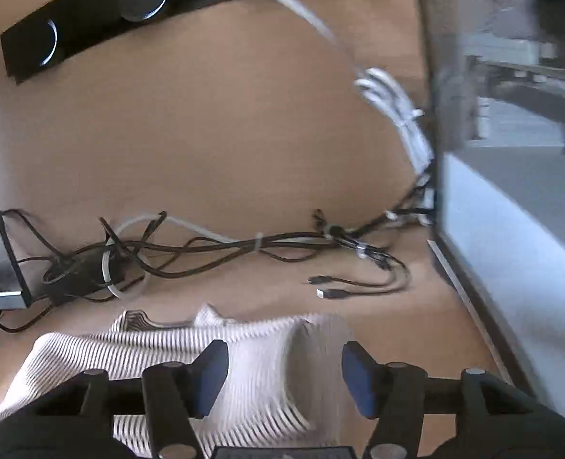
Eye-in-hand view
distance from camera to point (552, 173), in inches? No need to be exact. approx. 9 inches
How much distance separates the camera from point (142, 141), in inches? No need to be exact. approx. 15 inches
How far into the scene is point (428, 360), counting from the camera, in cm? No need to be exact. approx. 25 centimeters
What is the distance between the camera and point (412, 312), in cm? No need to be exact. approx. 30 centimeters
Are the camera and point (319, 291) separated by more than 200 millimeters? yes
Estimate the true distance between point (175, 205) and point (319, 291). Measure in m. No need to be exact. approx. 0.20 meters
